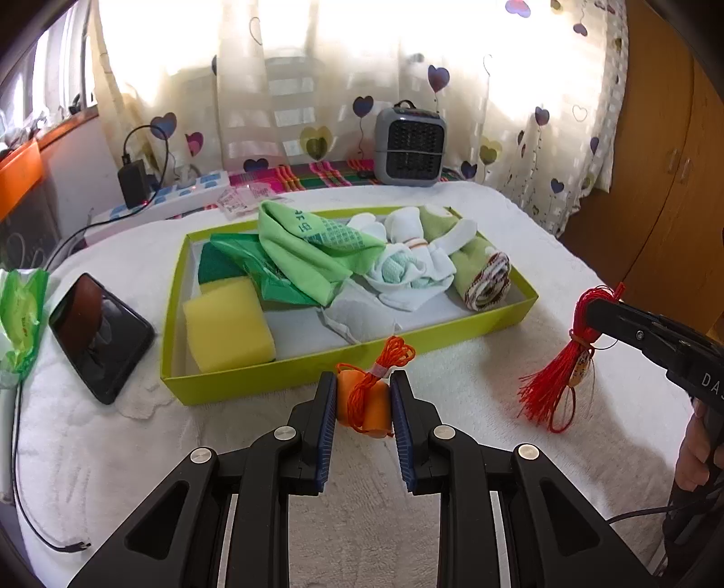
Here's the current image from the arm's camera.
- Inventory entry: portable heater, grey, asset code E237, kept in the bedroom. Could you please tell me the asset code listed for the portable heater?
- E237
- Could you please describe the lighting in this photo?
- Bright daylight comes through the curtains at the back, leaving them partly washed out.
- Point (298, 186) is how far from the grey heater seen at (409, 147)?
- Roughly 184 mm
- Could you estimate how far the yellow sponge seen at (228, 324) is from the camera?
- Roughly 154 mm
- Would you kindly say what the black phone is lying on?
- The white cloth.
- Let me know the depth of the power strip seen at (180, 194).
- Roughly 318 mm
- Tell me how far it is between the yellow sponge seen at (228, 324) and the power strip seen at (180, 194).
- Roughly 300 mm
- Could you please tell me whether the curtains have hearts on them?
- Yes, they do.
